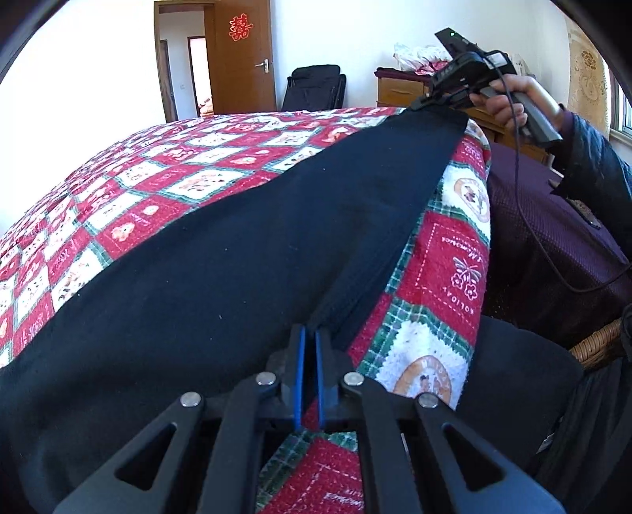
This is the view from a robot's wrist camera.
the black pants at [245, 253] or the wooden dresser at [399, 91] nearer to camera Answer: black pants
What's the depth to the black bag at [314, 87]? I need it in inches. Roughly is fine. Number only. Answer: 68
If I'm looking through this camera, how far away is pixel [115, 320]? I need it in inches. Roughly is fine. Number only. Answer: 4
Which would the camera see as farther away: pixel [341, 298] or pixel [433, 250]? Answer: pixel [433, 250]
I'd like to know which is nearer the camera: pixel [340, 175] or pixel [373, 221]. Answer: pixel [373, 221]
